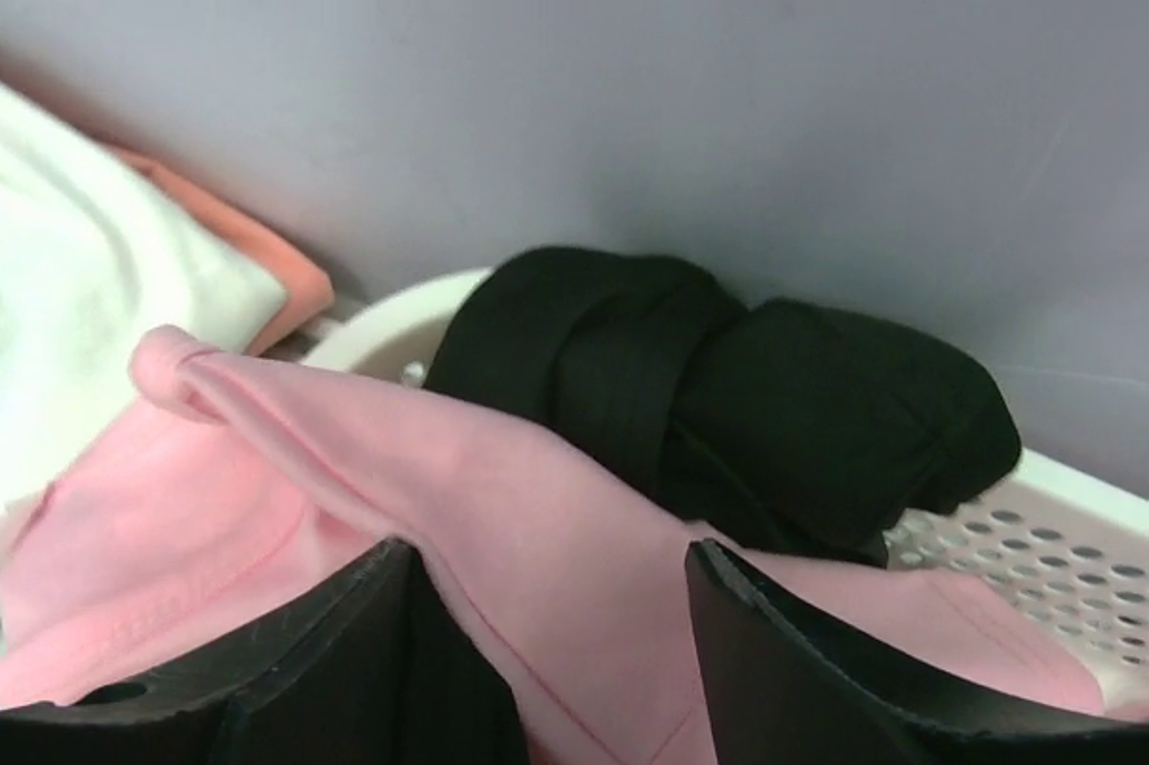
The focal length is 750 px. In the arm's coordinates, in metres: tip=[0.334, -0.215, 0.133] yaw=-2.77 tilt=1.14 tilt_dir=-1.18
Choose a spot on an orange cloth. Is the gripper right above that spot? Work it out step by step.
Orange cloth: at (309, 290)
Where the gripper would land: (548, 558)
Offset right in the image ≈ -0.099 m
Offset up in the image ≈ 0.119 m
Image right, in the arm's axes = (cos(yaw), sin(yaw)) = (cos(-2.77), sin(-2.77)) = (-0.932, -0.363)
Image up, in the arm's axes = (-sin(yaw), cos(yaw)) = (0.363, -0.932)
Move = offset right × image right + offset up × image up = -0.099 × (-0.932, -0.363) + 0.119 × (0.363, -0.932) = (0.135, -0.075) m
New position = tip + move = (0.334, -0.215) + (0.135, -0.075) = (0.469, -0.290) m
Distance to move = √(0.135² + (-0.075)²) = 0.154 m
Lined up (within 0.02 m)? 0.154 ≥ 0.02, so no
